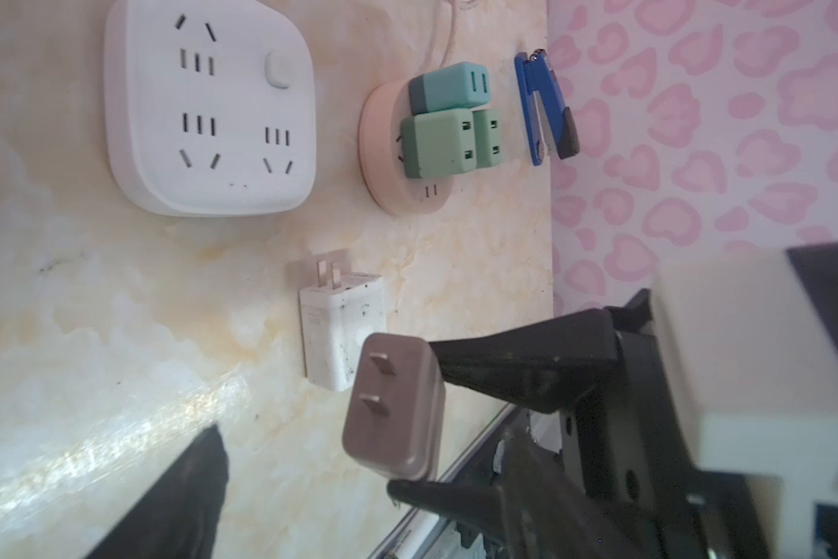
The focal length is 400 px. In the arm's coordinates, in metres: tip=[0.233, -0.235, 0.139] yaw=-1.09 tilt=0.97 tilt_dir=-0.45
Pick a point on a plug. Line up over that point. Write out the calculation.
Plug: pixel (341, 306)
Where the gripper would land: (130, 355)
Error right in the image ≈ 0.104 m
Error up in the image ≈ 0.011 m
Image right, in the arm's axes = (cos(yaw), sin(yaw)) = (cos(-1.09), sin(-1.09)) = (0.462, -0.887)
Image up, in the arm's axes = (-sin(yaw), cos(yaw)) = (0.887, 0.462)
Move = error right · image right + error up · image up = 0.104 · (0.462, -0.887) + 0.011 · (0.887, 0.462) = (0.058, -0.087) m
New position = tip + move = (0.233, -0.235) + (0.058, -0.087) = (0.291, -0.322) m
Distance to move = √(0.058² + (-0.087)²) = 0.105 m
Lined up to begin with (within 0.02 m)? 0.105 ≥ 0.02, so no
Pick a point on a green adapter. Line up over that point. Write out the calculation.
Green adapter: pixel (436, 132)
Where the gripper would land: (130, 355)
Error right in the image ≈ 0.164 m
Error up in the image ≈ 0.116 m
Image right, in the arm's axes = (cos(yaw), sin(yaw)) = (cos(-1.09), sin(-1.09)) = (0.462, -0.887)
Image up, in the arm's axes = (-sin(yaw), cos(yaw)) = (0.887, 0.462)
Move = error right · image right + error up · image up = 0.164 · (0.462, -0.887) + 0.116 · (0.887, 0.462) = (0.179, -0.092) m
New position = tip + move = (0.233, -0.235) + (0.179, -0.092) = (0.412, -0.327) m
Distance to move = √(0.179² + (-0.092)²) = 0.201 m
Lined up to begin with (within 0.02 m)? 0.201 ≥ 0.02, so no
